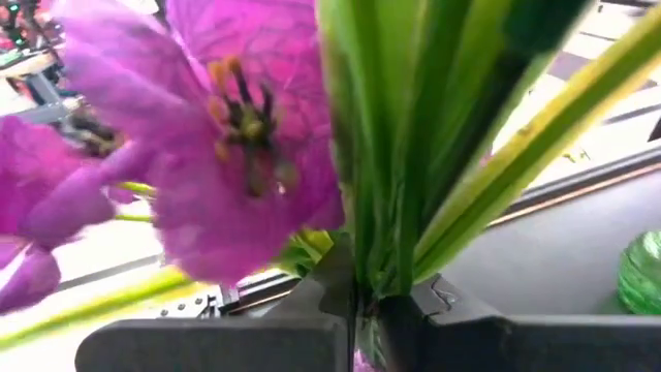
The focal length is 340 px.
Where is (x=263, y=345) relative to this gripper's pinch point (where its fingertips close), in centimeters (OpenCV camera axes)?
(-1.7, -0.2, -7.4)

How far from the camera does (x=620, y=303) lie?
0.32 metres

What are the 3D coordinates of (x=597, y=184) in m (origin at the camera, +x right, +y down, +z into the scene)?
(0.358, -0.006, 0.449)

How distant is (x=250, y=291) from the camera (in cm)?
38.6

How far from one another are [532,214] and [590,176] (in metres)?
0.10

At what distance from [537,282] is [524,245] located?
54 mm

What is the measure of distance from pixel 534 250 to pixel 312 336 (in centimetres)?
43.0

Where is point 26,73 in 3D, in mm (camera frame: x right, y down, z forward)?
(-2087, -782, 2250)

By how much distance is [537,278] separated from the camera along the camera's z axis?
0.36m

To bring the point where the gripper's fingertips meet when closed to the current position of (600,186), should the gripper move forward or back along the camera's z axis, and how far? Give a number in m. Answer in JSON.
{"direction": "forward", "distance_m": 0.338}

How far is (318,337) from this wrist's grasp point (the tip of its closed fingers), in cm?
7.6

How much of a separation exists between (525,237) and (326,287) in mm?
413

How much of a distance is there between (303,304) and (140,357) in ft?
0.10

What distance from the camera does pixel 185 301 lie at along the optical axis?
393 mm

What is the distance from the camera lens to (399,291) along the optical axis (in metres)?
0.07

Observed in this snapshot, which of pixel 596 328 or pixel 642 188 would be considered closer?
pixel 596 328

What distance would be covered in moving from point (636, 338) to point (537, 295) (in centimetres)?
36.8

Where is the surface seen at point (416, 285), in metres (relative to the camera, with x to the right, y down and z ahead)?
(0.017, 0.020, 0.070)

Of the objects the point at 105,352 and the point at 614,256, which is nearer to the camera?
the point at 105,352

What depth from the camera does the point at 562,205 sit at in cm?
43.6

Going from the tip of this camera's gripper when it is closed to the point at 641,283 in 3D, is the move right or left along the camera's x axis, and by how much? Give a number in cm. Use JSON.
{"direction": "right", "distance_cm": 25.3}

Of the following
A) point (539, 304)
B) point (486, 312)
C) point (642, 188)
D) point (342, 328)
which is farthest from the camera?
point (642, 188)

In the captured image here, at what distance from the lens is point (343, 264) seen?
3.19 inches

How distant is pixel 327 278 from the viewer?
0.07 m

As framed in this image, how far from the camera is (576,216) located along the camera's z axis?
1.364 feet

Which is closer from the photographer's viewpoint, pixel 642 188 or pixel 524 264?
pixel 524 264

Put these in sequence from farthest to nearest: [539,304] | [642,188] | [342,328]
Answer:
[642,188]
[539,304]
[342,328]
